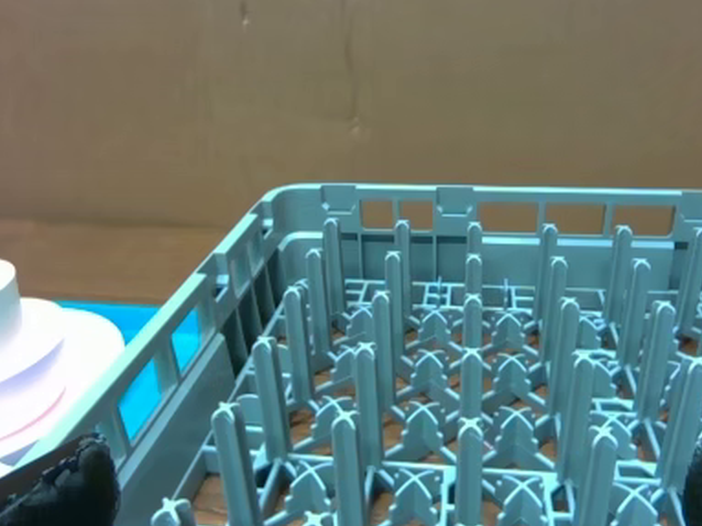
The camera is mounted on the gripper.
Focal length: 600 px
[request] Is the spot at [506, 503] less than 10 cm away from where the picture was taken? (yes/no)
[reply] no
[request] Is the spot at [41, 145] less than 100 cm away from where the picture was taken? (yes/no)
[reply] yes
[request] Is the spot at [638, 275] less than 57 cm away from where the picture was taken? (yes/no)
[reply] yes
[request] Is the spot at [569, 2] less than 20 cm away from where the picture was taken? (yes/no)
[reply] no
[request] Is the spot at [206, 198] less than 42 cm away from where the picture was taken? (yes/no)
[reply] no
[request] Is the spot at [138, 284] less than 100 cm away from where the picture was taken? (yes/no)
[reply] yes
